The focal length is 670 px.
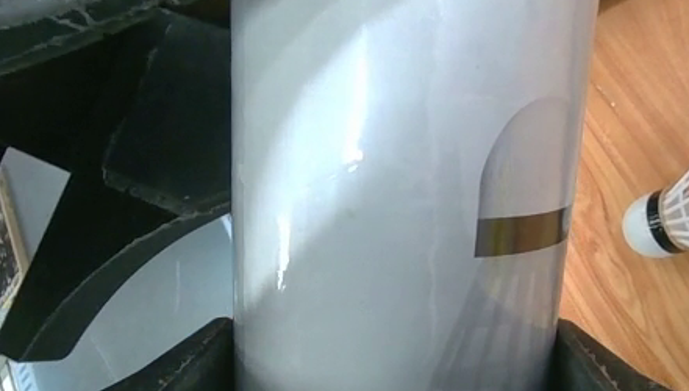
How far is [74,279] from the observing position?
0.18 meters

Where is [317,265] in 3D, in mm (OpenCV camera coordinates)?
(-4, 11, 104)

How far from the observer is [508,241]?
10.3 centimetres

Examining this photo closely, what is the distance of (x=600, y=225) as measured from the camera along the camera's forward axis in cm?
29.3

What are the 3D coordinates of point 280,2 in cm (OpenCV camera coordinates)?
(-0.9, -2.8, 10.3)

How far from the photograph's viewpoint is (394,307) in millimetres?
101

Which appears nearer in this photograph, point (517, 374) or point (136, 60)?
point (517, 374)

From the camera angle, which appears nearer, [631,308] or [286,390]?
[286,390]

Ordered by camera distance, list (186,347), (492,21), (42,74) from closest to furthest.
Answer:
(492,21) < (186,347) < (42,74)

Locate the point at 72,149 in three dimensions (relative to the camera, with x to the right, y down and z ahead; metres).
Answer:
(-0.071, -0.012, 0.181)

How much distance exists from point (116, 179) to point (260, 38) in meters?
0.09

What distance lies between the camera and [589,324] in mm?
293

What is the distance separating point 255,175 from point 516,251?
0.04m

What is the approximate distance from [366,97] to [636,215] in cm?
19.8

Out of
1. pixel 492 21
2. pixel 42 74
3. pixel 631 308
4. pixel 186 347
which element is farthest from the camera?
pixel 631 308

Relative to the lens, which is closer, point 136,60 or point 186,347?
point 186,347

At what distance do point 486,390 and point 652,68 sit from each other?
8.80 inches

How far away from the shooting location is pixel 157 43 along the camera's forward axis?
18.2cm

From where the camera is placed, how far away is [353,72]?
9.8cm

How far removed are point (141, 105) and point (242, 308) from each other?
0.270ft

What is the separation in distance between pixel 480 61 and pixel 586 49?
23mm

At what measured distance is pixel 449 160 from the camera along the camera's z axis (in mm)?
98

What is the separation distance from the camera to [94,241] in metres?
0.18
